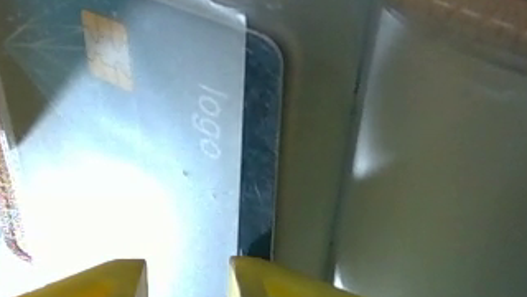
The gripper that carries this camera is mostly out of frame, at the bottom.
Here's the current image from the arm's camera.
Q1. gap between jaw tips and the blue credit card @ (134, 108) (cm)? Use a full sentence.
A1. The blue credit card @ (134, 108) is located 2.8 cm from the end effector's fingertips.

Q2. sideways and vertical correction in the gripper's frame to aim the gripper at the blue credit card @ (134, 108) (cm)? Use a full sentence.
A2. To center the blue credit card @ (134, 108) on the tool axis, the gripper moves 0.8 cm left and 2.2 cm up.

